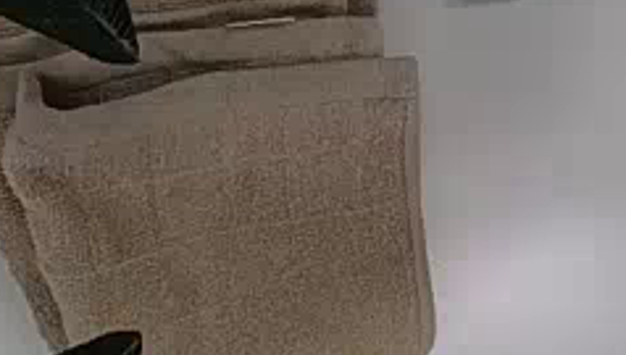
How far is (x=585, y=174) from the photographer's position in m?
0.346

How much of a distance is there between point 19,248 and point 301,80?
129 mm

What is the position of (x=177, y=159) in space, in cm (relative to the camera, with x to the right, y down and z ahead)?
(-5.4, -0.7, 23.5)

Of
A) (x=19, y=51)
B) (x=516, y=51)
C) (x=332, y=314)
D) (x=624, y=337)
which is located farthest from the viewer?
(x=624, y=337)

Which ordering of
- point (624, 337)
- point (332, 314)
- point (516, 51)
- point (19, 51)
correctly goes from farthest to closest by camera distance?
point (624, 337) > point (516, 51) > point (332, 314) > point (19, 51)

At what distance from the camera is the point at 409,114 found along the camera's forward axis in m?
0.265

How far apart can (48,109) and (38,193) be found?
3.1 cm

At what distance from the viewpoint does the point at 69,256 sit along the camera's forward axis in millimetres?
225

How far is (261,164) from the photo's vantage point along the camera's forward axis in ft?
0.817

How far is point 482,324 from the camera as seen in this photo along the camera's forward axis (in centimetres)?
34.7

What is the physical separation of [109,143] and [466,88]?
0.604ft

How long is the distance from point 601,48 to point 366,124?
171 mm

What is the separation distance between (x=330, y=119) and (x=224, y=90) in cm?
4.7

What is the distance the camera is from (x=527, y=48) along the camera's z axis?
312mm

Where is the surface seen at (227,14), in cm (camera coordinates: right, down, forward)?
(-3.5, -6.8, 24.6)

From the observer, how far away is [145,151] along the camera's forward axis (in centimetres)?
23.0

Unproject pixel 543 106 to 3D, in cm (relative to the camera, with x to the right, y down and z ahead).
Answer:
(13.4, -4.2, 32.4)

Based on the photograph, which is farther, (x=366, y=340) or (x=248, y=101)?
(x=366, y=340)

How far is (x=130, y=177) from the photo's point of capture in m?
0.230

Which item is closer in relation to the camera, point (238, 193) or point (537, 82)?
point (238, 193)

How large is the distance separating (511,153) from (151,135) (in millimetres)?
203

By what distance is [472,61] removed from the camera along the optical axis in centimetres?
30.3

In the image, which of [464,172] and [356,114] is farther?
[464,172]
